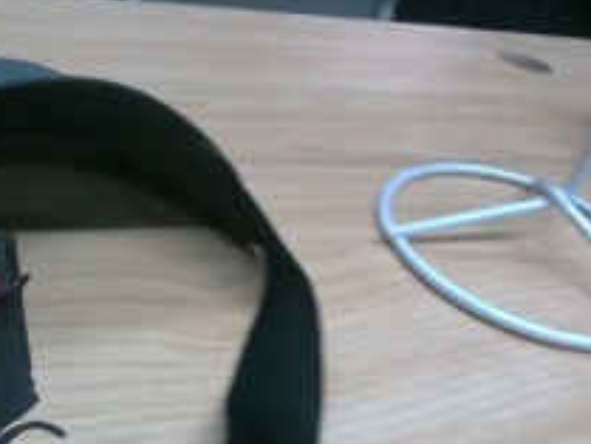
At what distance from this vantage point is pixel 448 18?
2.500 m

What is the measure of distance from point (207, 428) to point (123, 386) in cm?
2.9

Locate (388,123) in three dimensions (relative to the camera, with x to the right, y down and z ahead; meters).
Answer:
(0.057, -0.061, 0.387)

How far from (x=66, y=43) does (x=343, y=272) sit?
0.868 feet

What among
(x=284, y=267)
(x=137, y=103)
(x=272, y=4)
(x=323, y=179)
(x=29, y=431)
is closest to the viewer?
(x=29, y=431)

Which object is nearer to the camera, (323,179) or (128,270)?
(128,270)

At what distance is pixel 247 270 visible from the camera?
238 mm

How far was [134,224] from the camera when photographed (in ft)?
0.817

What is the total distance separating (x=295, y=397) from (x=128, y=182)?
0.137 metres

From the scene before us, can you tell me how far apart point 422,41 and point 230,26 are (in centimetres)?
17.6

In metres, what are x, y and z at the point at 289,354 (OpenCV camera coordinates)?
(-0.002, 0.042, 0.195)

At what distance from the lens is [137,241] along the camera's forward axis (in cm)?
24.1

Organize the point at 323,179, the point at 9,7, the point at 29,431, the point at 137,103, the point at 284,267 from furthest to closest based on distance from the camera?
the point at 9,7 → the point at 323,179 → the point at 284,267 → the point at 137,103 → the point at 29,431

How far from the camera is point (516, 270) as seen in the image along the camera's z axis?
10.82 inches

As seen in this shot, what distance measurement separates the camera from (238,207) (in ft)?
0.735

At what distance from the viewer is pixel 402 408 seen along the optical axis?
19.6cm

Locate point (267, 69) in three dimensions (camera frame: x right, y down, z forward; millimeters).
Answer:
(-20, -105, 427)

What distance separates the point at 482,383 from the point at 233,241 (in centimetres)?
10.9

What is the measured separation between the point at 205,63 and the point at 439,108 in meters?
0.161

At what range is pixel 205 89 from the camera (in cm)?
37.6

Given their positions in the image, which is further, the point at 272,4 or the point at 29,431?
the point at 272,4

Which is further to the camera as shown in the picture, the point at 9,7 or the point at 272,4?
the point at 272,4

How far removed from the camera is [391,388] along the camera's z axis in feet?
0.664
